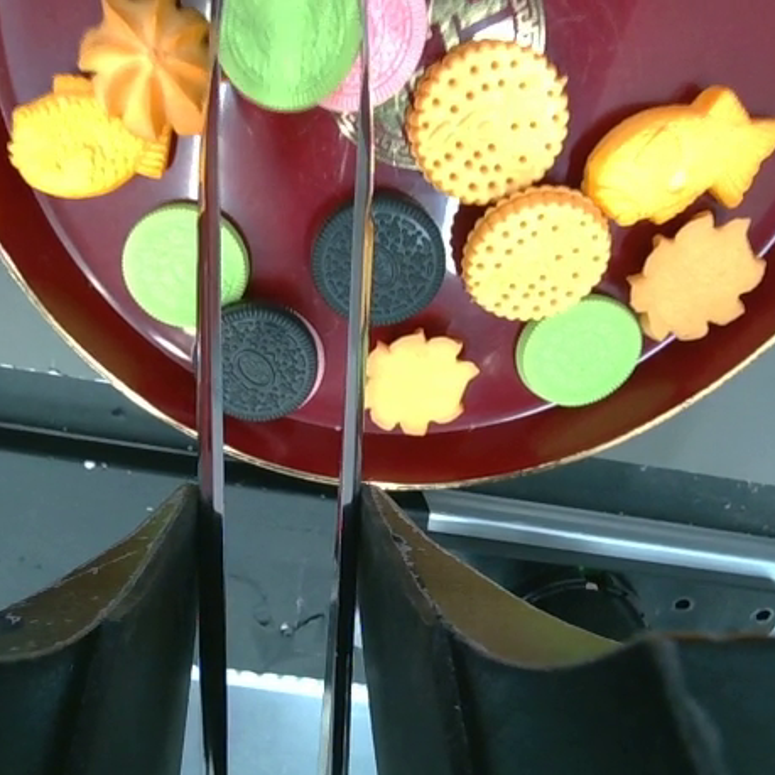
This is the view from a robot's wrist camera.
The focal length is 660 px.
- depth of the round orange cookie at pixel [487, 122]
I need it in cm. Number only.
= 20.4
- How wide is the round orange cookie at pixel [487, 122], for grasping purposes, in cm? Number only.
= 4.9
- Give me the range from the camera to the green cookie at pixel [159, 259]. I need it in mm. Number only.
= 232
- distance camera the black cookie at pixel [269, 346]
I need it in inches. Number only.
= 9.2
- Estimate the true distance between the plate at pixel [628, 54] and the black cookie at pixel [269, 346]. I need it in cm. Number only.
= 14.7
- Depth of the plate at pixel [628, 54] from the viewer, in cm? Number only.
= 20.5
